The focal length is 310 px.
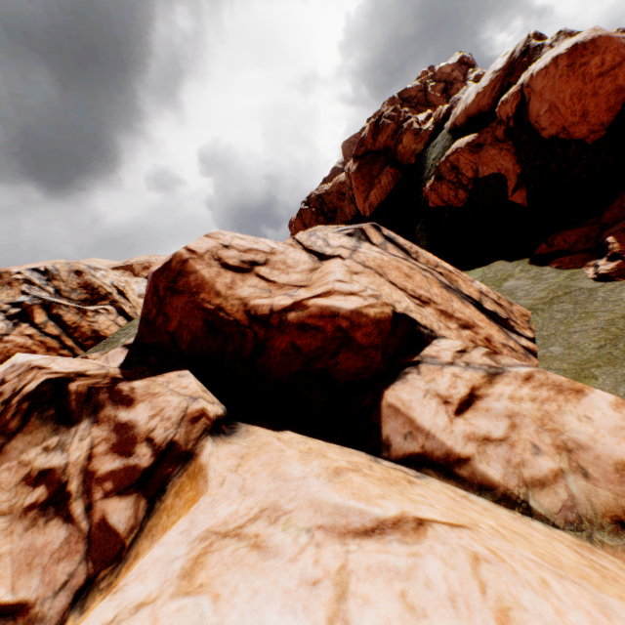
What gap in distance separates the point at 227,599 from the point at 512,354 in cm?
1015

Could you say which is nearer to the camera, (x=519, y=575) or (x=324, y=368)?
(x=519, y=575)

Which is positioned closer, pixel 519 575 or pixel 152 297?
pixel 519 575

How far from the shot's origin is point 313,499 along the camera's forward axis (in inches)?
141

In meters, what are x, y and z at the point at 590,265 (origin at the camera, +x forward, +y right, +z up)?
(13.56, 12.06, 2.06)

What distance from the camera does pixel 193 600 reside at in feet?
7.95

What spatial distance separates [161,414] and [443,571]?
4788mm

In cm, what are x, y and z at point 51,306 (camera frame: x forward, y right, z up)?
(3850, -3218, 78)

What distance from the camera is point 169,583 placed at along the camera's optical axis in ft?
8.65

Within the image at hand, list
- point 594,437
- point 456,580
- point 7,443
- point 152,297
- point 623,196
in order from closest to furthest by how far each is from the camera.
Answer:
point 456,580 → point 594,437 → point 7,443 → point 152,297 → point 623,196

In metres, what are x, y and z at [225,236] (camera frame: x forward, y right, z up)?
(9.16, -2.56, 2.22)

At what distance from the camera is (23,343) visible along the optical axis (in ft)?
117

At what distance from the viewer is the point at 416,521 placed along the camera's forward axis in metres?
2.93

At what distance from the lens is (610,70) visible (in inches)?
624

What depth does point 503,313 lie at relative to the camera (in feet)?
38.4

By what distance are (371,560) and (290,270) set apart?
723 centimetres

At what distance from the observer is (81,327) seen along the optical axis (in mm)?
40469

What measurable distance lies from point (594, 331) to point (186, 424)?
41.5ft

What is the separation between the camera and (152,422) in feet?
17.7

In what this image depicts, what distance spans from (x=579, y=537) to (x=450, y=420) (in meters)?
2.04

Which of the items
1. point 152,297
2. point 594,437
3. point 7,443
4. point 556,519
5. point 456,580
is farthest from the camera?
point 152,297

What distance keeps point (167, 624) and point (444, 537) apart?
2249 millimetres
